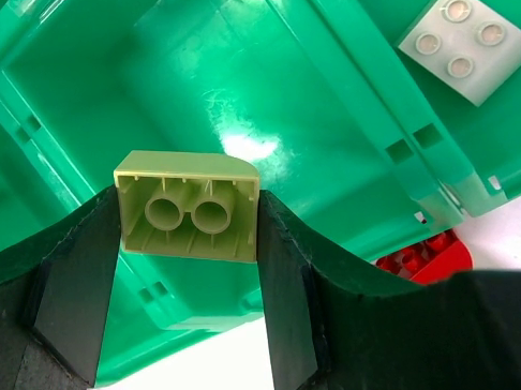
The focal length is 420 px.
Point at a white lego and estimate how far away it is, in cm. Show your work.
Location: (460, 41)
Edges: (423, 13), (509, 75)
Size in pixels = √((509 − 423)² + (75 − 13)²) = 106 px
True size ≈ 4.6 cm
Depth = focal length × true size ÷ size in pixels = 420 × 4.6 ÷ 106 = 18.2 cm
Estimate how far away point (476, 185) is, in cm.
14.3
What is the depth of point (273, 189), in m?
0.235
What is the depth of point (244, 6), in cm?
21.2
